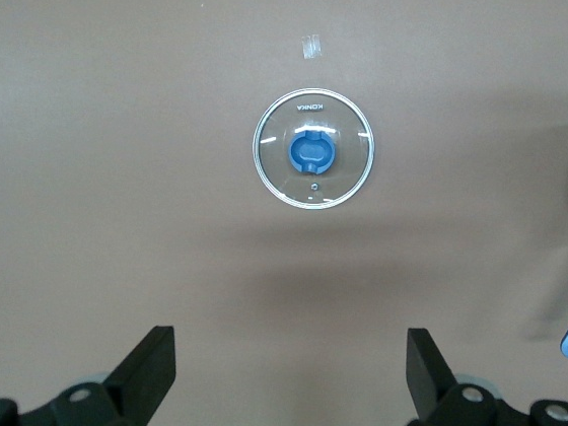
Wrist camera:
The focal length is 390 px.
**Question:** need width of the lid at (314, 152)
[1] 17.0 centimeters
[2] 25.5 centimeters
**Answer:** [1]

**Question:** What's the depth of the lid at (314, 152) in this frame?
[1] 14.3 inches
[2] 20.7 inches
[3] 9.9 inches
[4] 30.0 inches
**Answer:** [2]

